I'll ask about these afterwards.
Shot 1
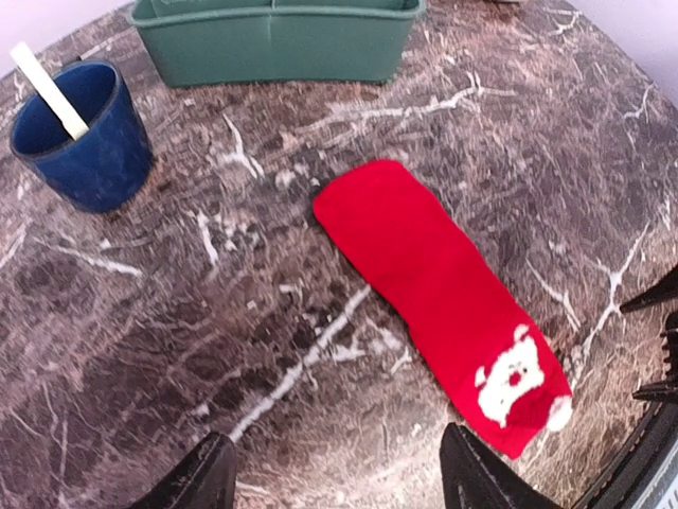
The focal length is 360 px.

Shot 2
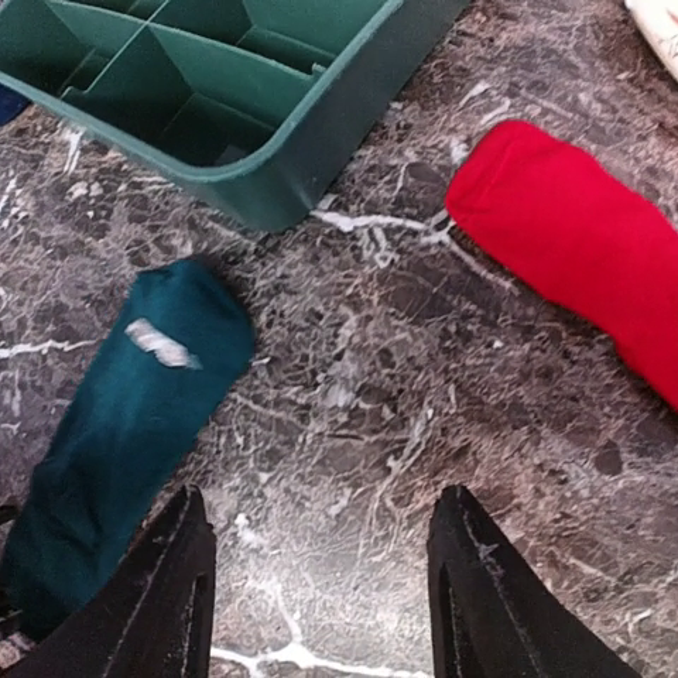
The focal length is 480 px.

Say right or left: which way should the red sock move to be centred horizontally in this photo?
Left

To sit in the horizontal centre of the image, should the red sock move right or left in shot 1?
Left

